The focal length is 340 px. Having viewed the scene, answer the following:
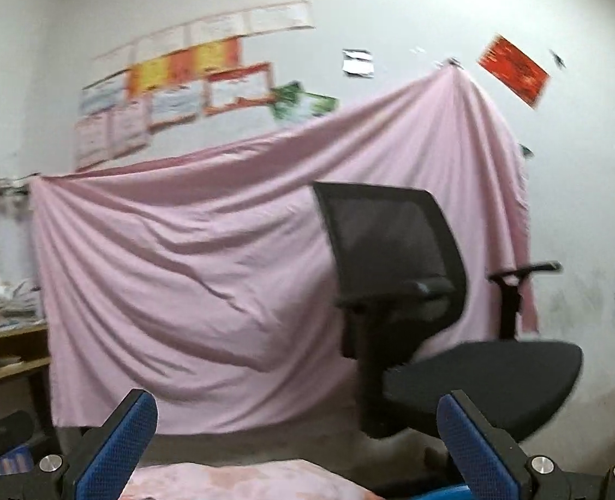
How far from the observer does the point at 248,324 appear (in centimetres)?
107.7

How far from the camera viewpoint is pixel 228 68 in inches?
49.68

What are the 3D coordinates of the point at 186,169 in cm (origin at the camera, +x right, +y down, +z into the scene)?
(-42.6, -29.7, 113.1)

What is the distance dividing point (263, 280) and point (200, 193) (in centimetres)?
38.6

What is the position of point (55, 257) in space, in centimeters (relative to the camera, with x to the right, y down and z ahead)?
(-101.9, -0.5, 108.6)

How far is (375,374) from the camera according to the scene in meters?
0.559

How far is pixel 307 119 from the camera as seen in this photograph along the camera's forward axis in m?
1.219

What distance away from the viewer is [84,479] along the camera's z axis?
0.051m

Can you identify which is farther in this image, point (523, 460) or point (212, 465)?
point (212, 465)

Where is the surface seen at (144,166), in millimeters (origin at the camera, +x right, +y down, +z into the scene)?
(-619, -337, 1162)

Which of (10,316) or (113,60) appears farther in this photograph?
(113,60)

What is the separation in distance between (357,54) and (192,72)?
704mm

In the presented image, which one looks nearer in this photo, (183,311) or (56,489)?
(56,489)

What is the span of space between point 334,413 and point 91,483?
1189mm

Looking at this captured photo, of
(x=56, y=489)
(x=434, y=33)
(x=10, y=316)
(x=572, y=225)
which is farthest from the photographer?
(x=434, y=33)

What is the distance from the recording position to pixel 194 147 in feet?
4.016

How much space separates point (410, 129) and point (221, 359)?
1.082 meters

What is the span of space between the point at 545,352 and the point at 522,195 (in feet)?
1.944

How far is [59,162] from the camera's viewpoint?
125.2cm

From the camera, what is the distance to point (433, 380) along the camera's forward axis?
61.4 cm

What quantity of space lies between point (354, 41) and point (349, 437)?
161.6 centimetres

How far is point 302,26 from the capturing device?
1.278 meters

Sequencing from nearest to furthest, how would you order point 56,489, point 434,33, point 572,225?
point 56,489, point 572,225, point 434,33
